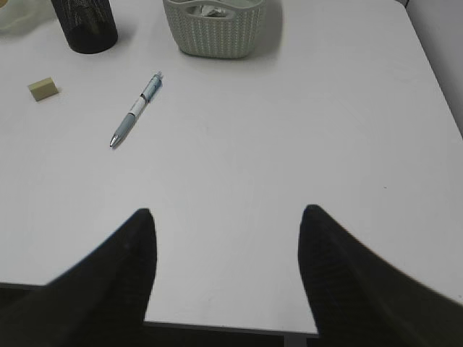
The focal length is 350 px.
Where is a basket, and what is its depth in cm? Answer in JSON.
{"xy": [230, 36], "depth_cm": 50.1}
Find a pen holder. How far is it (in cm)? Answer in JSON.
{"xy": [85, 19], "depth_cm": 50.8}
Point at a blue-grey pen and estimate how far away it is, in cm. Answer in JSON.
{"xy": [155, 83], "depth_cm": 49.6}
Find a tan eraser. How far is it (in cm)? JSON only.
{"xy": [44, 88], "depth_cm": 47.8}
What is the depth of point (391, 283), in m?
0.075
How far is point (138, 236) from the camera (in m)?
0.099
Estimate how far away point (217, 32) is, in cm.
49.6
